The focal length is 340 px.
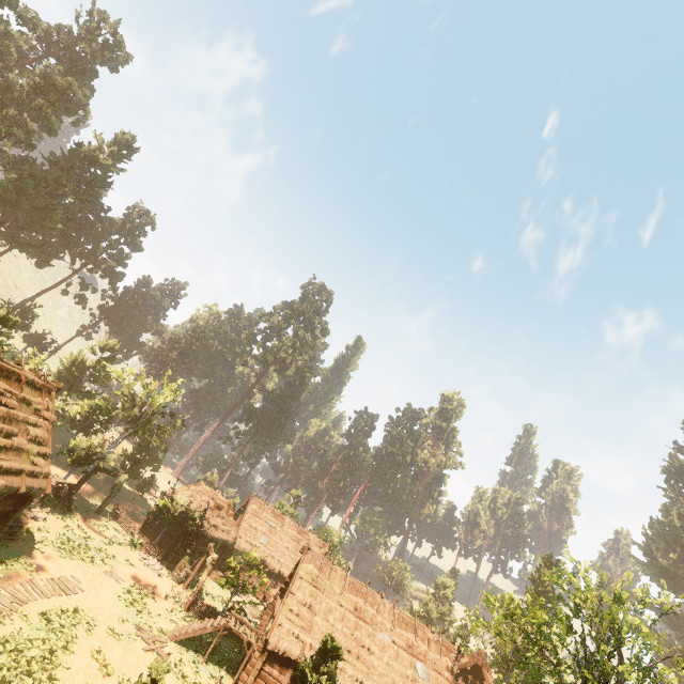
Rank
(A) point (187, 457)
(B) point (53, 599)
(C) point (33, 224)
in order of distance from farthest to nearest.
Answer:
(A) point (187, 457), (C) point (33, 224), (B) point (53, 599)

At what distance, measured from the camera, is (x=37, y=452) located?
1903cm

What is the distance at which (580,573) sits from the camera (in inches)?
921

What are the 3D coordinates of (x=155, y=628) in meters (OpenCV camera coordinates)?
(-11.06, 17.02, 20.28)

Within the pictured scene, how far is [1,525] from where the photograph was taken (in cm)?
1805

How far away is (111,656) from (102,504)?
19011mm

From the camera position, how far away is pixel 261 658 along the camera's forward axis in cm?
1906

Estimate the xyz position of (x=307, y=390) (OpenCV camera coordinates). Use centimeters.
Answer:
(-792, 1109, 7800)

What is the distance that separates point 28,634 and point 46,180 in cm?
5004

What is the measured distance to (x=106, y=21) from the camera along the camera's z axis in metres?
47.9

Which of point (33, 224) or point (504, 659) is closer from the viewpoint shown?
point (504, 659)

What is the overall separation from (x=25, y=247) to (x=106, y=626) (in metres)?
47.3

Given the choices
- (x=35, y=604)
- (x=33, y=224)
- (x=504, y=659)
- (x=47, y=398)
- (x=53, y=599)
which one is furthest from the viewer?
(x=33, y=224)

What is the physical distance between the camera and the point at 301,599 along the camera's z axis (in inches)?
858

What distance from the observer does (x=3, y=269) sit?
7325 cm

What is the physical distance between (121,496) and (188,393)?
1490 inches

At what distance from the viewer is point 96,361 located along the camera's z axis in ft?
143

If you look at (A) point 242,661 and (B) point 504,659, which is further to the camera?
(B) point 504,659

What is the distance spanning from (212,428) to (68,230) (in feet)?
139

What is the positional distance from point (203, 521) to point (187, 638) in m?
11.6

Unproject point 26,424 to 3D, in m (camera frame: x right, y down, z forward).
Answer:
(-17.17, 4.50, 18.59)

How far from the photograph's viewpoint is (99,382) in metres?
44.5

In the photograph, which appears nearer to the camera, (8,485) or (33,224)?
(8,485)
